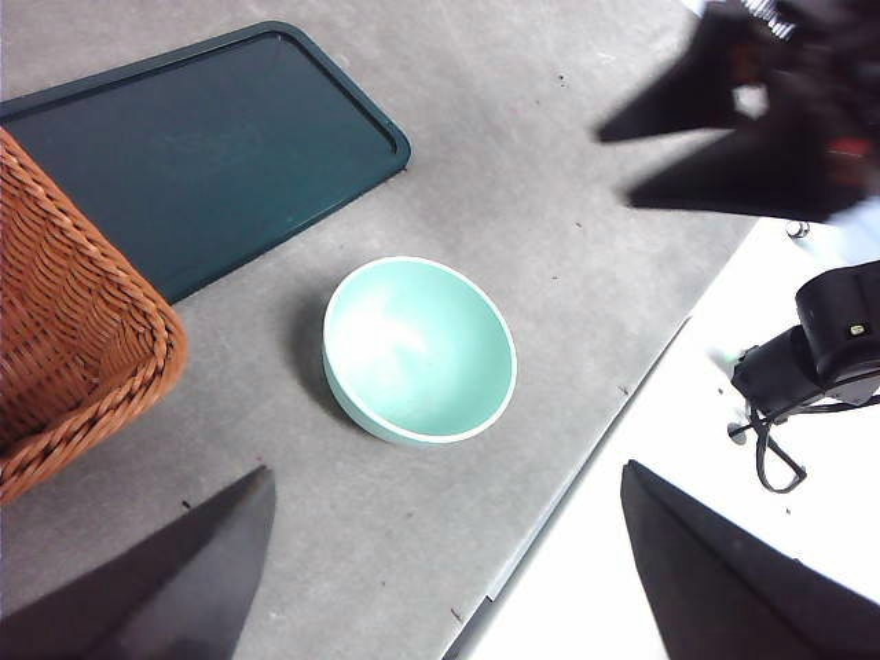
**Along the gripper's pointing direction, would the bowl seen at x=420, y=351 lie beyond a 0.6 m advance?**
Nope

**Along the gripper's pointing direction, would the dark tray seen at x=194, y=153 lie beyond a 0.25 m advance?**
Yep

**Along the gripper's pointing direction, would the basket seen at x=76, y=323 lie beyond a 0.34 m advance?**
Nope

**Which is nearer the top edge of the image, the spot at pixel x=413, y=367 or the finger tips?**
The spot at pixel x=413, y=367

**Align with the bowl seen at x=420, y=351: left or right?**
left

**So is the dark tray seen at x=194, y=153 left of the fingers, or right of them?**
left

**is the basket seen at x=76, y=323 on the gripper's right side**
Nope

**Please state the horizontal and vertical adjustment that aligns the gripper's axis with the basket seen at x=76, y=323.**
0.191 m to the left, 0.037 m down

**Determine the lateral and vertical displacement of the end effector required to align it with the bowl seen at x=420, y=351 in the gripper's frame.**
0.022 m to the left, 0.092 m down

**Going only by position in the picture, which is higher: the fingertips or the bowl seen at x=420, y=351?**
The bowl seen at x=420, y=351

